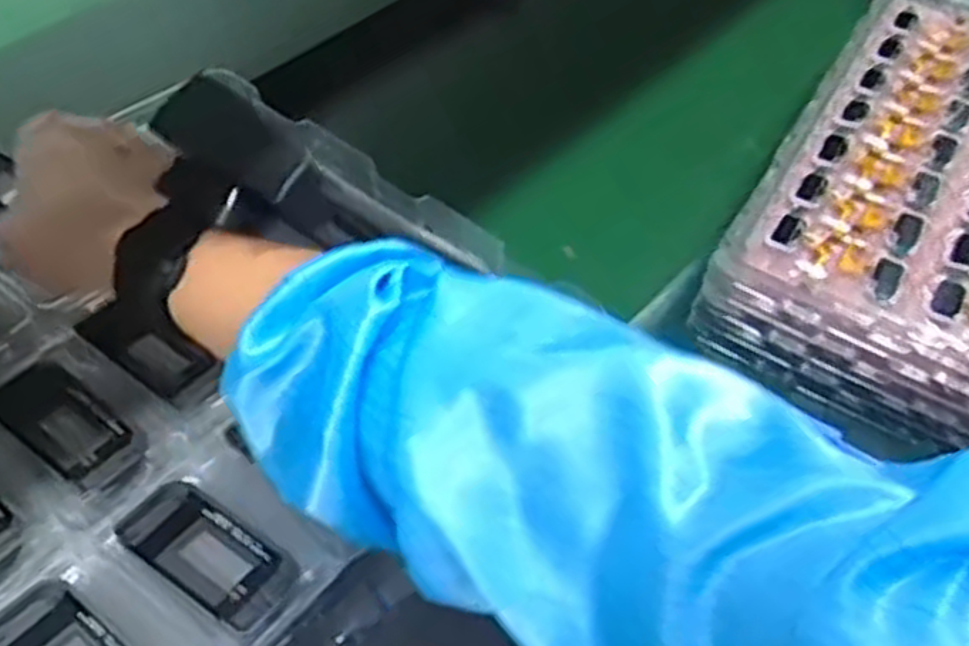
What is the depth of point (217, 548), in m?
0.415
